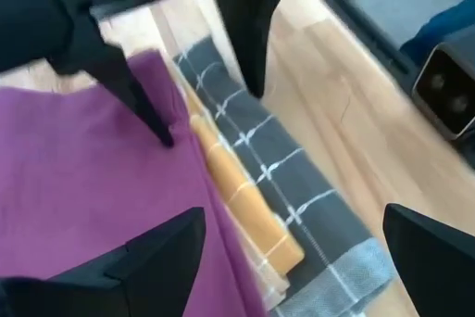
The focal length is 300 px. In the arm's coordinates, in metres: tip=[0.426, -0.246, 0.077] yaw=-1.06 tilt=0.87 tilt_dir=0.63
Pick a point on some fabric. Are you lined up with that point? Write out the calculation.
Fabric: pixel (343, 273)
Going straight down, the gripper lands at: (303, 255)
Gap right in the image ≈ 0.019 m
Gap up in the image ≈ -0.009 m
Image right, in the arm's axes = (cos(yaw), sin(yaw)) = (cos(-1.06), sin(-1.06)) = (0.489, -0.872)
Image up, in the arm's axes = (-sin(yaw), cos(yaw)) = (0.872, 0.489)
Move = gap right · image right + gap up · image up = 0.019 · (0.489, -0.872) + (-0.009) · (0.872, 0.489) = (0.001, -0.021) m
Goal = tip + move = (0.426, -0.246) + (0.001, -0.021) = (0.427, -0.267) m
Distance to move = √(0.001² + (-0.021)²) = 0.021 m
Lined up (within 0.02 m)? 0.021 ≥ 0.02, so no
